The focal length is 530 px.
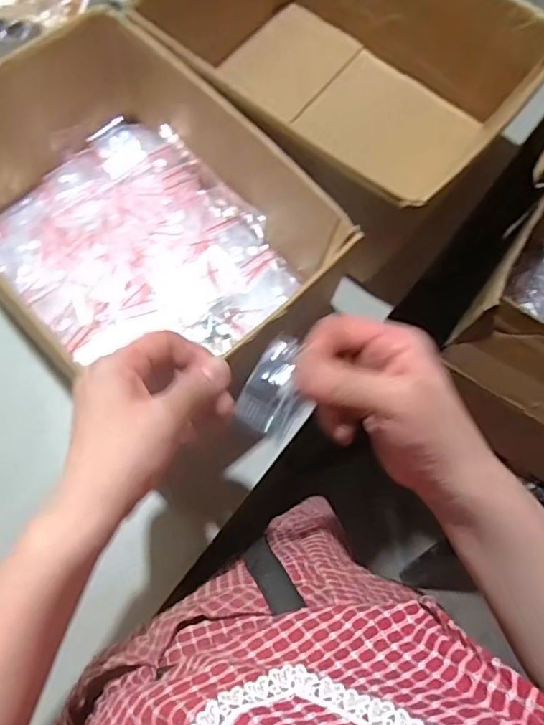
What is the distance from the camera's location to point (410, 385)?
302mm

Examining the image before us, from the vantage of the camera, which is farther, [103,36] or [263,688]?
[103,36]

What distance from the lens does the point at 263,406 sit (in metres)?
0.34

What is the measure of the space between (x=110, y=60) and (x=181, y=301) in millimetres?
243

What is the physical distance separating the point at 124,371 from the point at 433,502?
20.7cm

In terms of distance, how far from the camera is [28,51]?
1.588 ft

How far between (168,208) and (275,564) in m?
0.36

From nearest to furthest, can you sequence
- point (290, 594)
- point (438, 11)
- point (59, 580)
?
point (59, 580) < point (290, 594) < point (438, 11)

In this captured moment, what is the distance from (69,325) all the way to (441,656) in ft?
1.34

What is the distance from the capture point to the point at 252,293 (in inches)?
20.84

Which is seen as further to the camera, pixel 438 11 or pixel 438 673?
pixel 438 11

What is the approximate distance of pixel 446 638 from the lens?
0.863ft

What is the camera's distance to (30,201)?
0.54 meters

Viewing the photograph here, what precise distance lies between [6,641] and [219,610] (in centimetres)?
13.6

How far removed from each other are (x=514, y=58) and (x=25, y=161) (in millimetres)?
480

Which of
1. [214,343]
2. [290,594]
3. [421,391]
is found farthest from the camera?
[214,343]

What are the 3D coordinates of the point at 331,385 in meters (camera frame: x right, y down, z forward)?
(0.033, 0.016, 0.313)

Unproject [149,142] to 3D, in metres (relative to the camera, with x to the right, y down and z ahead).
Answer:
(-0.130, -0.223, 0.568)

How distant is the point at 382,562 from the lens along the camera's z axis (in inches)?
42.88

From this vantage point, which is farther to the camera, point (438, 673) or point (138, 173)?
point (138, 173)

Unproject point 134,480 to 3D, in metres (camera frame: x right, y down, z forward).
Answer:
(-0.074, 0.064, 0.271)

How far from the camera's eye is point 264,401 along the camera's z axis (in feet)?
1.10

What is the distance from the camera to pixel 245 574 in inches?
14.63
